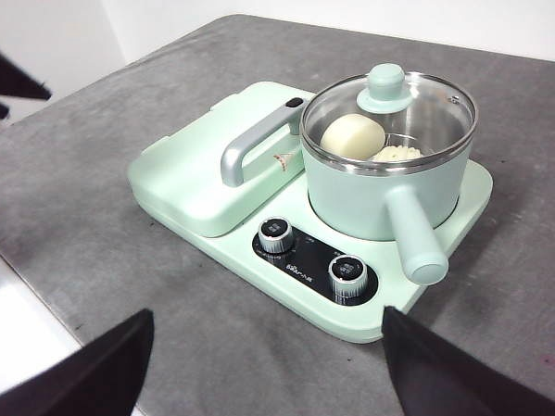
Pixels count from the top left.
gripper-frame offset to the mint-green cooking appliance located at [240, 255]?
left: 2.6 cm, down: 10.9 cm and forward: 27.0 cm
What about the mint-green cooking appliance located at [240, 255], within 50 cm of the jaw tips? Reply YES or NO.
YES
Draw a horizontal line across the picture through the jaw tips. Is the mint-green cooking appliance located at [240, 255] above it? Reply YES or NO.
YES
